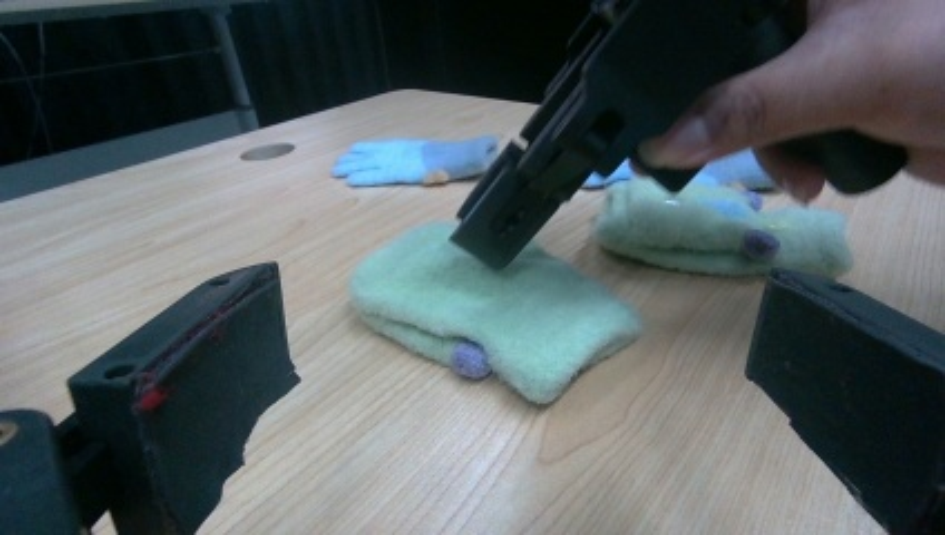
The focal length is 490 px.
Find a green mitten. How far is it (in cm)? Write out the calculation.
Location: (700, 230)
Edges: (598, 220), (845, 240)
Apparent span = sqrt((845 - 598)^2 + (240 - 220)^2) = 248 px
Real span: about 11.7 cm
Distance from the camera = focal length * real span / apparent span = 490 * 11.7 / 248 = 23.1 cm
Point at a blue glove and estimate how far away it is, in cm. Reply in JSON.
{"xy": [384, 161], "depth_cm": 37.9}
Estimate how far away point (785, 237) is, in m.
0.231
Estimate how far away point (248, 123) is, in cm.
160.7
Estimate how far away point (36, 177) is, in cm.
122.8
